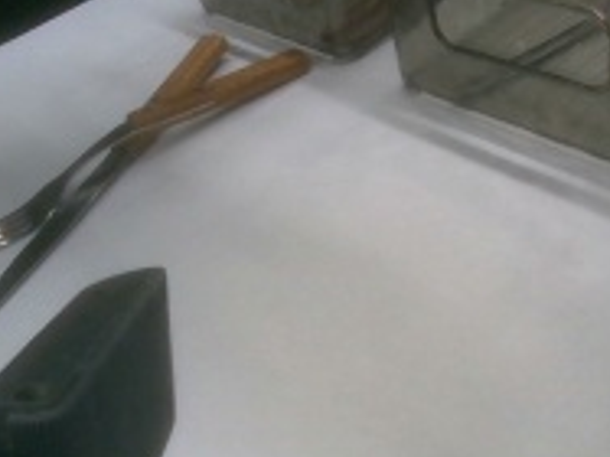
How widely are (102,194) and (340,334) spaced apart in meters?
0.157

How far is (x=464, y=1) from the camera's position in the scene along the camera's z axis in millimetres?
273

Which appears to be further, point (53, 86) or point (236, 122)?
point (53, 86)

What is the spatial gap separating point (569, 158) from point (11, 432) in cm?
25.1

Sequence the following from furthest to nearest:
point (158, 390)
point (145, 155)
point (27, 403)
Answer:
point (145, 155) > point (158, 390) > point (27, 403)

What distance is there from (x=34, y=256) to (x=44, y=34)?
0.833ft

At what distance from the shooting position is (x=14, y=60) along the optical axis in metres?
0.489

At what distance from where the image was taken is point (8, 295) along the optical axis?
30.2cm

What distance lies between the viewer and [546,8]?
0.243m

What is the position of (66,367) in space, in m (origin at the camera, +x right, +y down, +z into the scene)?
(-0.024, 0.014, 0.072)

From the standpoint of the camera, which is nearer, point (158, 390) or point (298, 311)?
point (158, 390)

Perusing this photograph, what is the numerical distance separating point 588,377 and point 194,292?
145mm

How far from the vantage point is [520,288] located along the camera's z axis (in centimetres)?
23.3

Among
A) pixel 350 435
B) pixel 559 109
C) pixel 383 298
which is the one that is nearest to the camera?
pixel 350 435

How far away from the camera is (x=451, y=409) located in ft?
0.674

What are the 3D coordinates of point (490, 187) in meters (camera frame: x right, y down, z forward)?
(0.072, -0.016, 0.273)

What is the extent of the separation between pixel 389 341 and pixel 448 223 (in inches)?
2.27

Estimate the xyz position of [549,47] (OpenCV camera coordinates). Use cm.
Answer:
(8.8, -6.5, 25.3)

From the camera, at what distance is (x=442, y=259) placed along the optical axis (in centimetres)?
25.2

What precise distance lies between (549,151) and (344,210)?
8.5 centimetres

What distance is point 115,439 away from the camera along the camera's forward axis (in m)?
0.077

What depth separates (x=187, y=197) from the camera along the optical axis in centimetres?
32.2
